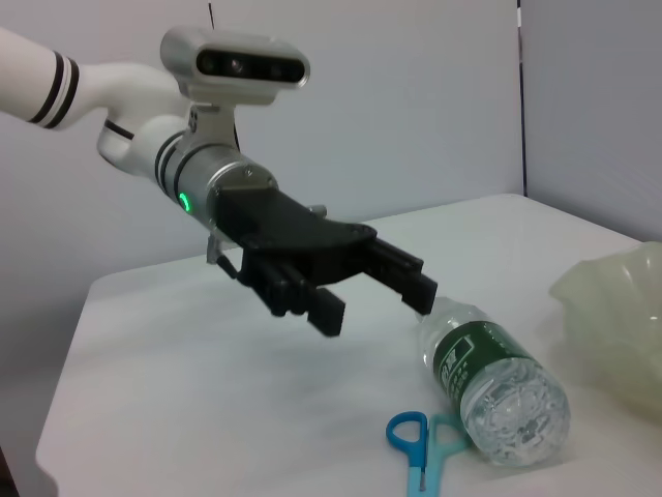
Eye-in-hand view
Operator: Depth check: is the surface at column 10, row 300 in front of the surface at column 415, row 391 from the camera's point of view?
Robot: No.
Operator: Could you estimate how far the surface at column 71, row 26 is from the camera (millimeters)?
Robot: About 745 mm.
Operator: Work out how far the surface at column 335, row 52 is from the camera's viewpoint. (Unit: millimeters)
Robot: About 816 mm.
Operator: What's the z-distance of the surface at column 56, row 333 from the camera (millimeters)?
Robot: About 847 mm.
Operator: The surface at column 509, row 285 further away than the surface at column 79, row 133?
Robot: No.
Operator: How much is the distance from the surface at column 71, row 26 to the surface at column 10, row 300 (millimeters)?
Robot: About 355 mm.
